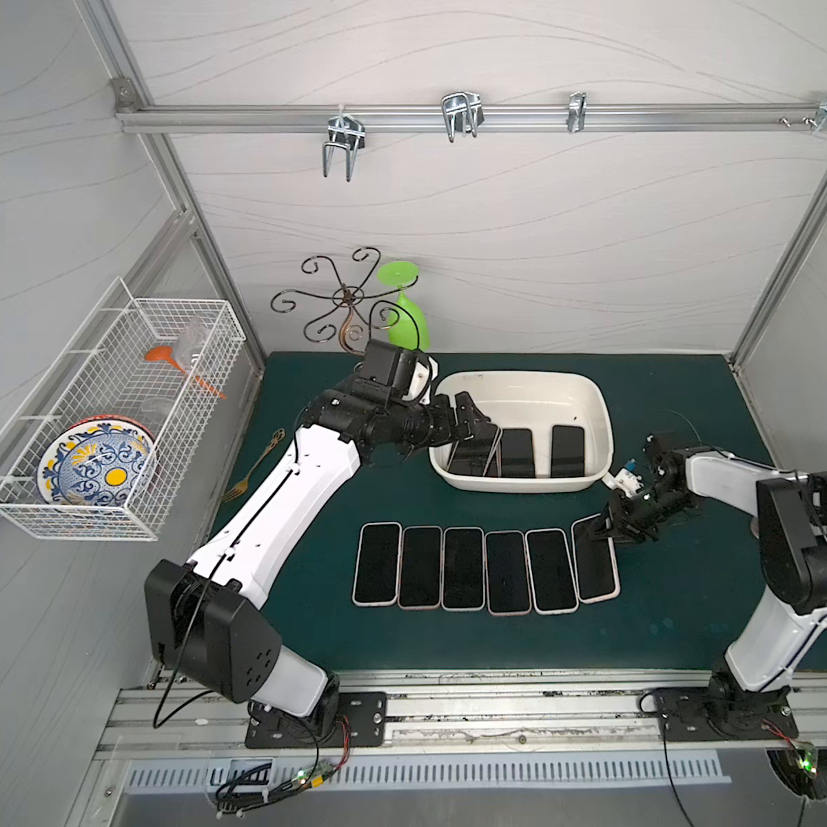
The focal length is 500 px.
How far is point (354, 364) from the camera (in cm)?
100.7
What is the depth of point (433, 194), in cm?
95.6
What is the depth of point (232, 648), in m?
0.407
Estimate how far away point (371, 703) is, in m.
0.757
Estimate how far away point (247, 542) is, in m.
0.449
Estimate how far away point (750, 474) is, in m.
0.603
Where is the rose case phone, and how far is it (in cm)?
(422, 549), 92.0 cm
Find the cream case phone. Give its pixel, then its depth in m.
(548, 558), 0.904 m
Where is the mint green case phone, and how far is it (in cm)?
(462, 570), 89.0 cm
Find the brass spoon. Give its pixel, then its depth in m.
(237, 488), 0.997 m
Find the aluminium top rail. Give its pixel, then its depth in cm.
(128, 112), 77.9 cm
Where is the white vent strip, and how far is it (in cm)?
(603, 770), 71.2 cm
